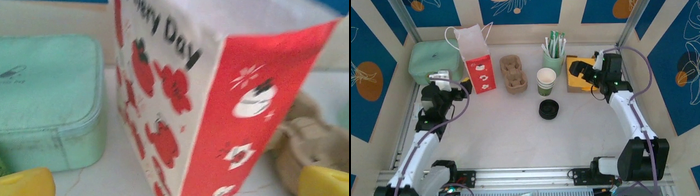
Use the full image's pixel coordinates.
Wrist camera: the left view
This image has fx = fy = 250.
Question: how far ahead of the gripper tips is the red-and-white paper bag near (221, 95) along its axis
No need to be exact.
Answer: ~78 mm.

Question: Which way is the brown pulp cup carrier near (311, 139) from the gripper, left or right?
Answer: Right.

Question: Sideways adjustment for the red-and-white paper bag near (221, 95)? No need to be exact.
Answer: 31 mm right.

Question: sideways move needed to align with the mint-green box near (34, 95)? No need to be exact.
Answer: 183 mm left.

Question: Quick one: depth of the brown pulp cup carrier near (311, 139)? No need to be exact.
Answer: ~321 mm.

